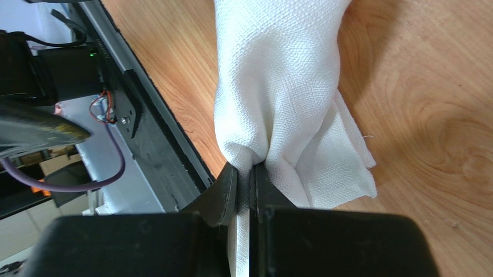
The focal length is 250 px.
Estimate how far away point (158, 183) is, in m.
0.33
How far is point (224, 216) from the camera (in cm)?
6.8
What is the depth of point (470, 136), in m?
0.09
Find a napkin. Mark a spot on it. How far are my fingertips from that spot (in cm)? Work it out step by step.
Where the fingertips would meet: at (242, 166), depth ~ 14.9 cm
Napkin: at (276, 81), depth ~ 10.8 cm
Forward = object depth - fingertip depth = 10.8 - 14.9 = -4.1 cm
Right of the fingertips ~ 1.5 cm
Down from the fingertips ~ -4.2 cm
Straight-line distance = sqrt(forward**2 + right**2 + down**2) = sqrt((-4.1)**2 + 1.5**2 + (-4.2)**2) = 6.1 cm
